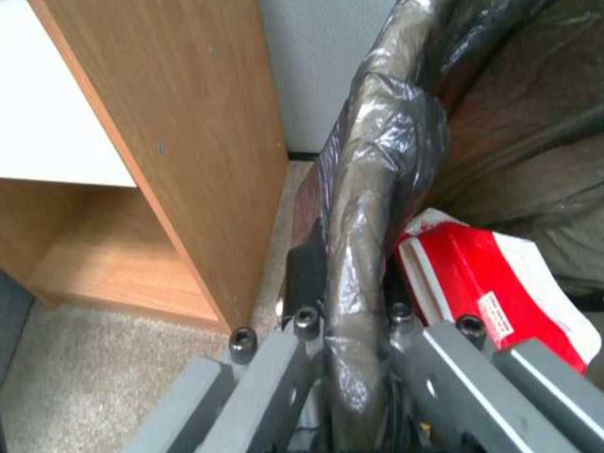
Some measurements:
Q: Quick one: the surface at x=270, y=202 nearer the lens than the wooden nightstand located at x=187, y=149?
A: No
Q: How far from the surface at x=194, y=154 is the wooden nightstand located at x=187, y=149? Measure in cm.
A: 1.3 centimeters
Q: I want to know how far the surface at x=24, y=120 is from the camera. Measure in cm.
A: 28.4 centimeters
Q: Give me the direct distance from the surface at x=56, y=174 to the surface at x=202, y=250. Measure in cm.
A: 15.5 centimeters
